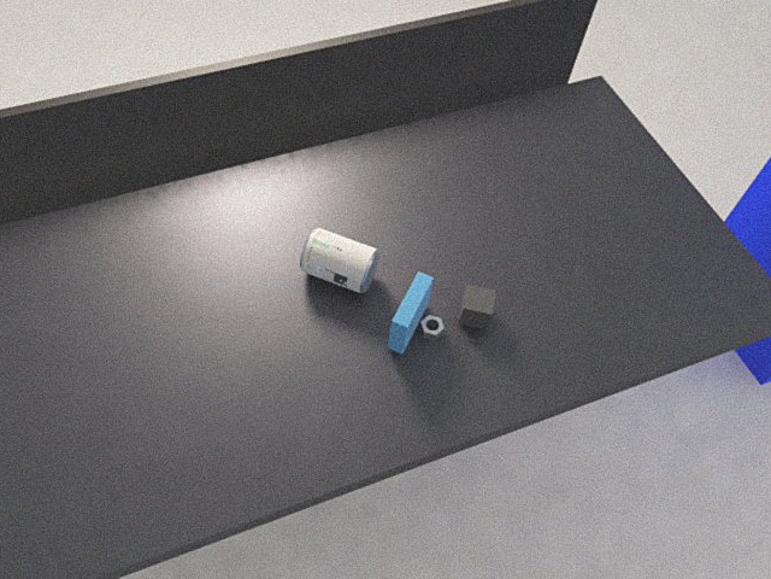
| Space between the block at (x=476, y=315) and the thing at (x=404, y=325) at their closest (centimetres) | 5.3 |
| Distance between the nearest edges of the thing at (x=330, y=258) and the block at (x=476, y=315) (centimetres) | 14.6 |
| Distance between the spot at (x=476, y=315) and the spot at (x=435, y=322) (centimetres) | 6.5 |
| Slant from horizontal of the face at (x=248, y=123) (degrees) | 90 |
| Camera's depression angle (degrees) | 56 |
